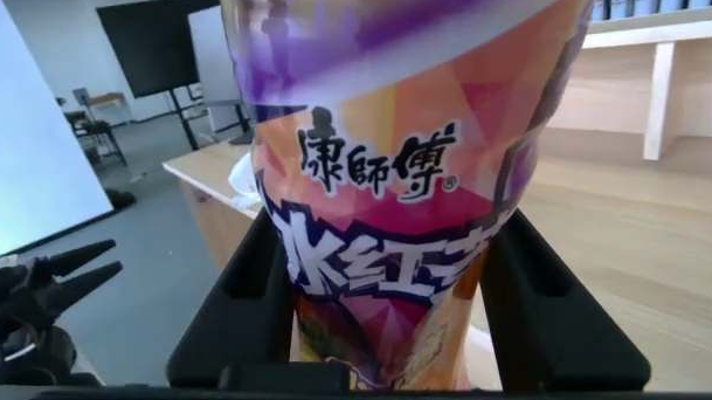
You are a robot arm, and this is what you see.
Please report the distance between the lens and pixel (373,307).
a. 0.157 m b. 0.082 m
b.

Please report the distance between the lens and pixel (655,239).
a. 0.376 m b. 0.251 m
a.

Please report the distance between the lens and pixel (561,369).
a. 0.038 m b. 0.066 m
b.

Please report the distance between the lens and pixel (213,384).
a. 0.114 m b. 0.351 m c. 0.065 m d. 0.200 m
c.

Please report the distance between the lens and pixel (696,140).
a. 0.239 m b. 0.514 m
b.

